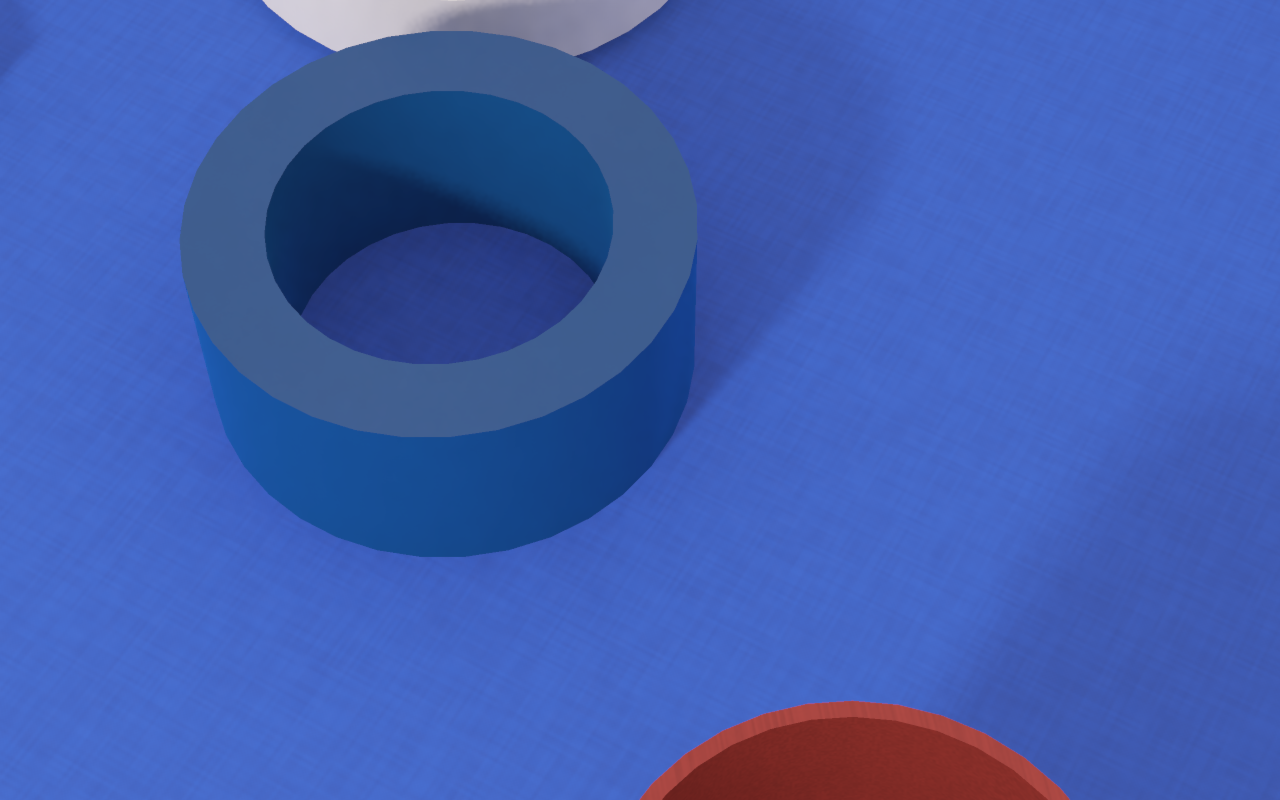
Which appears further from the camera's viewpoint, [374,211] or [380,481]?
[374,211]

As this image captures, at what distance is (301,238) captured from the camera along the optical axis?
56.7 centimetres

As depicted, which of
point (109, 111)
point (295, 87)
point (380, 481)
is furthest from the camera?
point (109, 111)

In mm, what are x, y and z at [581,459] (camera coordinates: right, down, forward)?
(-13, 13, 528)

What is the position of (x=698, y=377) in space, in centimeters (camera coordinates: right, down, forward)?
(1.4, -0.5, 57.1)

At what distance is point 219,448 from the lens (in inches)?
22.06

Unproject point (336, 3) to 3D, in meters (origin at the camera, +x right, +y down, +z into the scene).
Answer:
(-0.075, -0.098, 0.608)

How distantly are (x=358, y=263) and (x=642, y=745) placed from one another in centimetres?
14.5

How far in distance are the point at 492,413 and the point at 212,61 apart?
16.8 centimetres

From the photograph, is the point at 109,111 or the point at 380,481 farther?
the point at 109,111

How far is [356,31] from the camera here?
0.613 m

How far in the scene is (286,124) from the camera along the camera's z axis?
21.73 inches

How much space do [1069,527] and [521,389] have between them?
0.129 meters

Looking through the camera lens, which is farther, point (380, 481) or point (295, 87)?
point (295, 87)

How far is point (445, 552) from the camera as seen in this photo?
542mm

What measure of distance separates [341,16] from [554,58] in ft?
0.245

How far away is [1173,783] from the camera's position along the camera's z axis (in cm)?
51.2

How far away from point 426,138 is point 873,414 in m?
0.121

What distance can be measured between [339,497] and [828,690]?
113 millimetres

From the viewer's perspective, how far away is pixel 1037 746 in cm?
51.7

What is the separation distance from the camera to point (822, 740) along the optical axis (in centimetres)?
41.3

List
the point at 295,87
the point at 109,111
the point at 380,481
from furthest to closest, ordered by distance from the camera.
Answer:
the point at 109,111
the point at 295,87
the point at 380,481

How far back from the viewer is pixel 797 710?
0.410 metres
